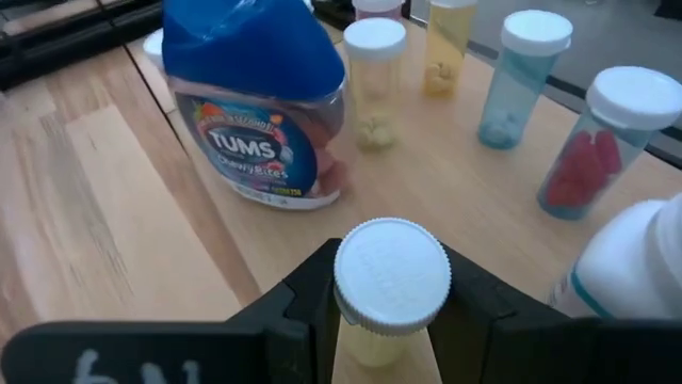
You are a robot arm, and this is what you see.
1. Find the true width of the white cap at x=391, y=265.
~2.6 centimeters
2. Which is the far one, the yellowish white-capped bottle at x=451, y=17 or the white cap at x=391, y=265?
the yellowish white-capped bottle
